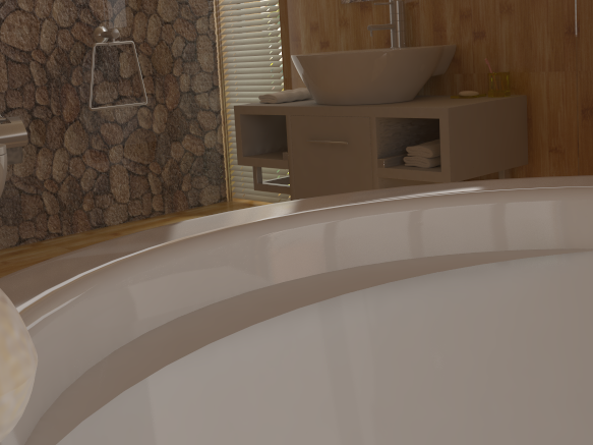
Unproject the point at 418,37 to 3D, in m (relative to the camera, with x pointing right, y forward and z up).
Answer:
(0.51, 3.81, 0.78)

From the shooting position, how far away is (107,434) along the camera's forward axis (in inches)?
23.7

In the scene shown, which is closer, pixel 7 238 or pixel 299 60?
pixel 299 60

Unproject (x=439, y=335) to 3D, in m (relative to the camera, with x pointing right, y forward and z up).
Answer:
(0.13, 0.85, -0.10)

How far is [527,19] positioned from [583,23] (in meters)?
0.99

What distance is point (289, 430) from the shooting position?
78cm

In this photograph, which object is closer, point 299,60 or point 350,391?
point 350,391

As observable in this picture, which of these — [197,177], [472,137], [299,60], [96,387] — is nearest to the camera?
[96,387]

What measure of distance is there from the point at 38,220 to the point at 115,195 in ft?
1.42

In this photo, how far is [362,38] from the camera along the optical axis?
402 cm

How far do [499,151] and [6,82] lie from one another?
6.91 feet

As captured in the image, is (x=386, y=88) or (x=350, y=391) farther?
(x=386, y=88)

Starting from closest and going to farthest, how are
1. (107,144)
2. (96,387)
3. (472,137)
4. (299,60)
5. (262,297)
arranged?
(96,387) < (262,297) < (472,137) < (299,60) < (107,144)

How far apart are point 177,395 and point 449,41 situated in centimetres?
322

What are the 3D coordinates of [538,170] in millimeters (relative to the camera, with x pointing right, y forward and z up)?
(919, 3537, 202)

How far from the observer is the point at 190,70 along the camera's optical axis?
15.0 feet

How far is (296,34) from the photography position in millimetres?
4304

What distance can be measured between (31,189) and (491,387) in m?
3.45

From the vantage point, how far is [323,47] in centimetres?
419

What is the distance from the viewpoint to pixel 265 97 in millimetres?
3952

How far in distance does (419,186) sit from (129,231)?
3433 millimetres

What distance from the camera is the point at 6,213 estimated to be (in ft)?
12.9

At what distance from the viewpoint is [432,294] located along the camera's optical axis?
0.84 meters
